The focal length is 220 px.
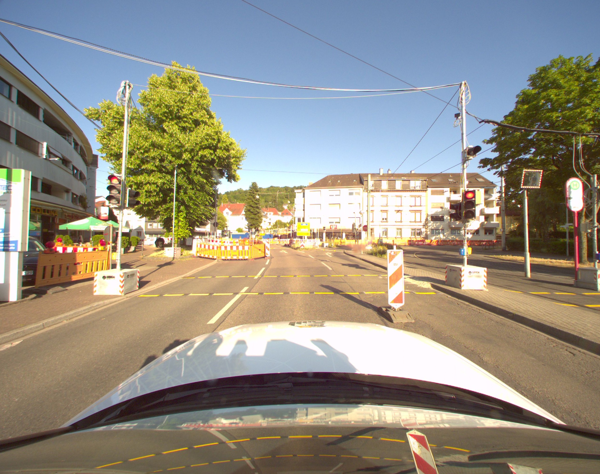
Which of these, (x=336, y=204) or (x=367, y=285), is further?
(x=336, y=204)

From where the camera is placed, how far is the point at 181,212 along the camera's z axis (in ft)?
55.8

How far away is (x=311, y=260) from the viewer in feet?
48.0

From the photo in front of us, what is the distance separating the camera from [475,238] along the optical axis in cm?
4612

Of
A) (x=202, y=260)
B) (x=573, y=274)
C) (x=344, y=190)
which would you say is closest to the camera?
(x=573, y=274)

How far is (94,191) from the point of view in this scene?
104ft

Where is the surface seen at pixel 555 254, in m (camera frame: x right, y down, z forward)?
(23.02, 1.66, 20.59)

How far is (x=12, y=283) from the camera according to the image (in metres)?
5.25

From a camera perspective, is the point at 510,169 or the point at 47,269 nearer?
the point at 47,269

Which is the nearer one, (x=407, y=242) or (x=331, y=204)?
(x=407, y=242)

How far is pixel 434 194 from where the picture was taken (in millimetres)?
46920

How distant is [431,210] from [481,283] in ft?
148

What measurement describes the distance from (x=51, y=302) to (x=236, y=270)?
19.8ft

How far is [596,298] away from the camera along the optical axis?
599 centimetres

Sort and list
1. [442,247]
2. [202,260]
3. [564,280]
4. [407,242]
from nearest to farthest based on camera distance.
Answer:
[564,280], [202,260], [442,247], [407,242]

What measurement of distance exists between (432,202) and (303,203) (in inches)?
1078

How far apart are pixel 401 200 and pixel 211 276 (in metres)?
46.0

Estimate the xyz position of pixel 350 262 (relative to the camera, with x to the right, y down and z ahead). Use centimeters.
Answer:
(280, 160, 1370)

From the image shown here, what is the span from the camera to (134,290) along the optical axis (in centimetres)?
662

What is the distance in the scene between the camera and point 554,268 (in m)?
12.0

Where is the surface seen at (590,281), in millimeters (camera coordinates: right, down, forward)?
(9172, 1443, 7196)

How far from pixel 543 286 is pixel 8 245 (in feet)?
49.3

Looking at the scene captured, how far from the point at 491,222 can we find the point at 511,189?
3785 cm
